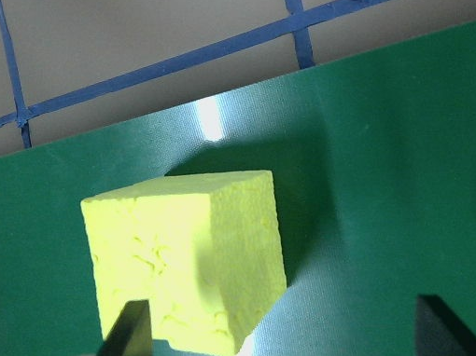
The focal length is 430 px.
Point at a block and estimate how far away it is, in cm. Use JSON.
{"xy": [184, 267], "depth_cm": 16.0}
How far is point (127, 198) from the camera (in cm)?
16.9
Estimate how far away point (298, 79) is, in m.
0.194
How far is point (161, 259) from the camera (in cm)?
16.4
